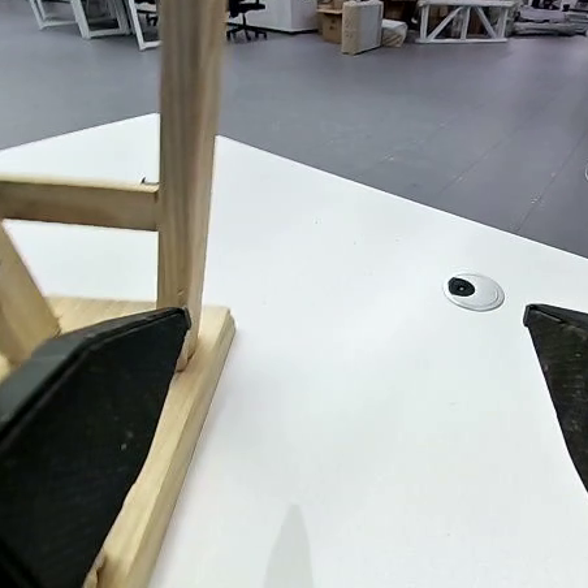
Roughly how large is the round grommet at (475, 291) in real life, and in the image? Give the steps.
Real size ≈ 5.8 cm
Opposite edges: (443, 285), (503, 297)
Apparent size = √((503 - 443)² + (297 - 285)²) = 61 px
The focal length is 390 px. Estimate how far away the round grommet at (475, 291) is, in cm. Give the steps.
Distance = focal length × real size / apparent size = 390 × 5.8 / 61 = 37.1 cm
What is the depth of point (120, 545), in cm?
19.1
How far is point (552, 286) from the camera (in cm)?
39.8
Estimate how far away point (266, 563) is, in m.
0.204
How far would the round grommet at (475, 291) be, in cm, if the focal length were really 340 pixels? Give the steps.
Distance = focal length × real size / apparent size = 340 × 5.8 / 61 = 32.3 cm
